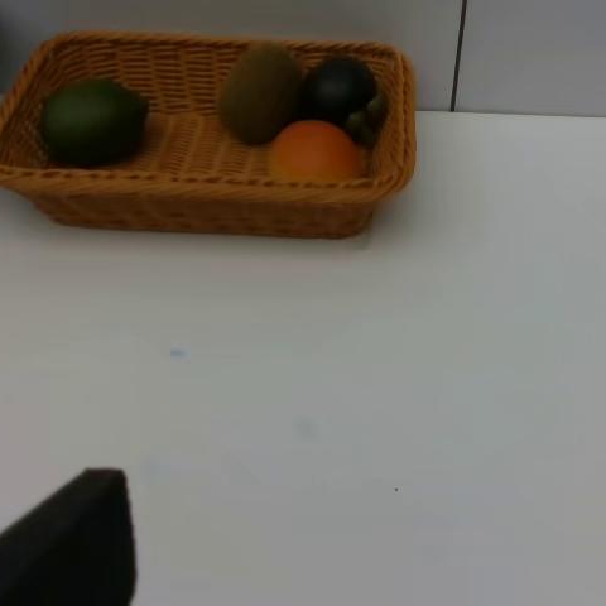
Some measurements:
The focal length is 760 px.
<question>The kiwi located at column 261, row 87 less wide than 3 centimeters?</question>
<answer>Nope</answer>
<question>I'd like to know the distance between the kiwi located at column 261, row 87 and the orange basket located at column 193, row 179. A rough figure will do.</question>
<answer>14 centimeters</answer>
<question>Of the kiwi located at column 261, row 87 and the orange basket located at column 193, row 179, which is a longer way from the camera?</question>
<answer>The kiwi</answer>
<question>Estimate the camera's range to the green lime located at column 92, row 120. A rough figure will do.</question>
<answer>63 centimeters</answer>
